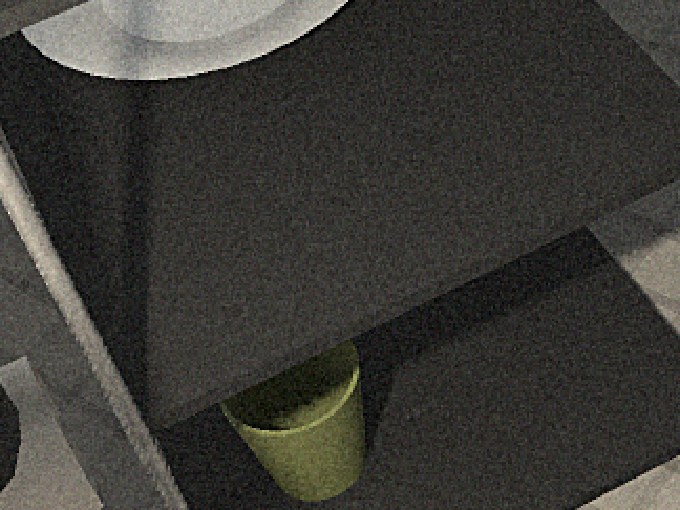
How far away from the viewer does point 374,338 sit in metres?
0.988

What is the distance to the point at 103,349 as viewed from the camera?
0.649 meters

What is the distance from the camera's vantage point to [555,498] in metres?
0.880

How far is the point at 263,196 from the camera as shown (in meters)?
0.772
